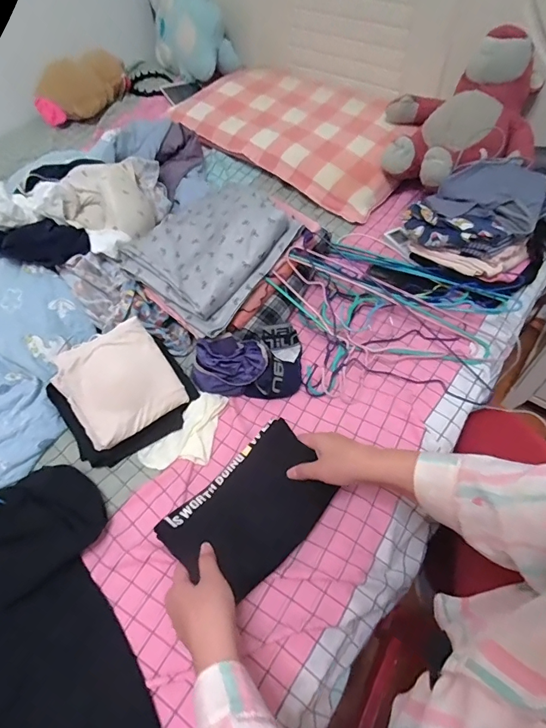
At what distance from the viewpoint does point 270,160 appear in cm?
105.2

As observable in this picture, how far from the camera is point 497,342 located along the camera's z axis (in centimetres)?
74.0

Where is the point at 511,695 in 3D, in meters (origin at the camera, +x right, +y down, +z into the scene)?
(0.144, 0.201, 0.247)

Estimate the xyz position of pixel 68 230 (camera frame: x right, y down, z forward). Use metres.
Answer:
(-0.370, -0.241, 0.737)

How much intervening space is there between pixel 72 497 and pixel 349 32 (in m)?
1.281

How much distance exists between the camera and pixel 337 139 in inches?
41.68

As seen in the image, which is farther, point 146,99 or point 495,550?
point 146,99

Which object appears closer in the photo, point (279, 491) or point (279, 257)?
point (279, 491)

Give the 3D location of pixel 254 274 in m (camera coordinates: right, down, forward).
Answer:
(-0.032, -0.159, 0.728)

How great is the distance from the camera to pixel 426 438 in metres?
0.641

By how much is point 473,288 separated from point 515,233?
10.8 centimetres

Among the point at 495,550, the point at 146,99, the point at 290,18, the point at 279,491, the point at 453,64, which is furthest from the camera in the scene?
the point at 146,99

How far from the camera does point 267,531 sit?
1.885 ft

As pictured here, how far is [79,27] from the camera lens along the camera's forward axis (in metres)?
1.438

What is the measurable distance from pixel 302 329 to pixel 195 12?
107.9 centimetres

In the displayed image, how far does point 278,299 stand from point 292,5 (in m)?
0.930

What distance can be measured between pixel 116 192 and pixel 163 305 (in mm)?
227

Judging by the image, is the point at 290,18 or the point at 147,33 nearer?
the point at 290,18

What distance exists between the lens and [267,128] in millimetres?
1059

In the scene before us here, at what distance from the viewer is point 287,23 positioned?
3.801ft

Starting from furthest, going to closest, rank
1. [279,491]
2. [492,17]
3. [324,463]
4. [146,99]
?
[146,99] → [492,17] → [279,491] → [324,463]

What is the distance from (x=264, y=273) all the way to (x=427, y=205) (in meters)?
0.337

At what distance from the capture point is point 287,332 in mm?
737
